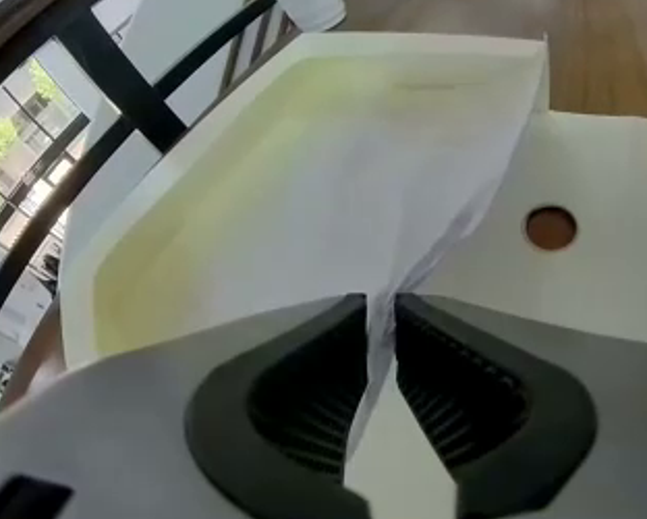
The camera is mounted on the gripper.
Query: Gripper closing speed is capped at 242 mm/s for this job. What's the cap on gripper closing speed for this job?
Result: The gripper closing speed is capped at 242 mm/s.
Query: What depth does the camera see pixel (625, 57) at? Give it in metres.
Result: roughly 0.130 m
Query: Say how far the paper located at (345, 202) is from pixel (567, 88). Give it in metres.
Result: roughly 0.178 m
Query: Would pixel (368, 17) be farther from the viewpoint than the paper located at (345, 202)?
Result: yes
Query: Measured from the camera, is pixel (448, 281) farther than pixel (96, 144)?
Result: no
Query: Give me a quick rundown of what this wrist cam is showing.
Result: Two dark, ribbed gripper fingers are pinching a thin white sheet that bunches up and twists between them. Behind it is a pale, shallow tray-like surface with a yellowish tint, next to a white panel with a round hole. Dark bars and a bright window are at the upper left, and a brown wood-look surface is at the upper right.
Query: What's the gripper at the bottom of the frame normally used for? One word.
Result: Grasping
